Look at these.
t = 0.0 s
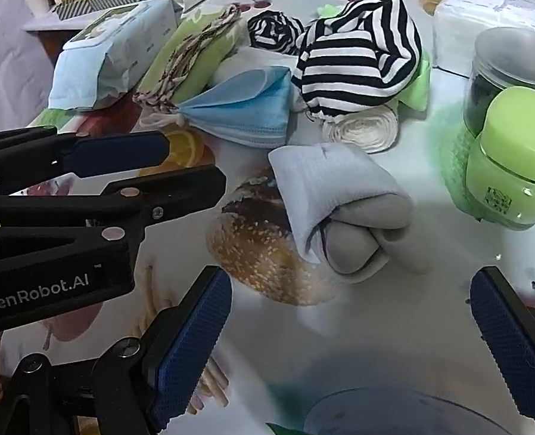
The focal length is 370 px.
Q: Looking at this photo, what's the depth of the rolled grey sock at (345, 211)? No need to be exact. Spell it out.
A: Six inches.
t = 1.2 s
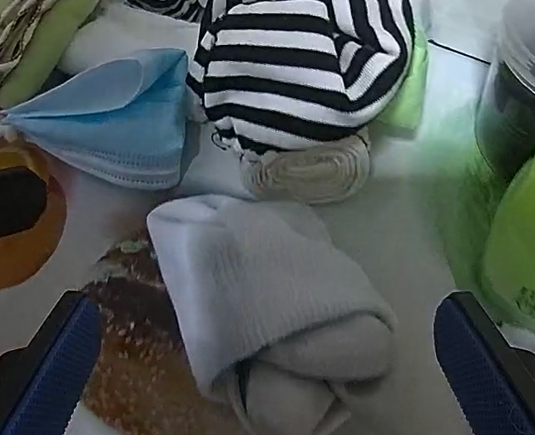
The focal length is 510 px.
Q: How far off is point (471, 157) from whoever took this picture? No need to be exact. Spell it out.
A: Eight inches.
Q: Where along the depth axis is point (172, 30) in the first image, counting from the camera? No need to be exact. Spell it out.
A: Fifteen inches.
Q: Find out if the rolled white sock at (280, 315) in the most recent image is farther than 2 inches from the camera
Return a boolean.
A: True
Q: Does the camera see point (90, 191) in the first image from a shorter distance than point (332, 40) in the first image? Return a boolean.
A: False
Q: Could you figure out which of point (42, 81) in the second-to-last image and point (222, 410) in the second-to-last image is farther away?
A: Point (42, 81) in the second-to-last image.
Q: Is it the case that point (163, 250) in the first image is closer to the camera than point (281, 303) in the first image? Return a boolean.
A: False
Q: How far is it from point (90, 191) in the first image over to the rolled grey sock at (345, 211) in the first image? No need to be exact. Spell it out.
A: Eight inches.
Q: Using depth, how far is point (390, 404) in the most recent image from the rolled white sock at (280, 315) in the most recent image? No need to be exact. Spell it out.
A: Two inches.
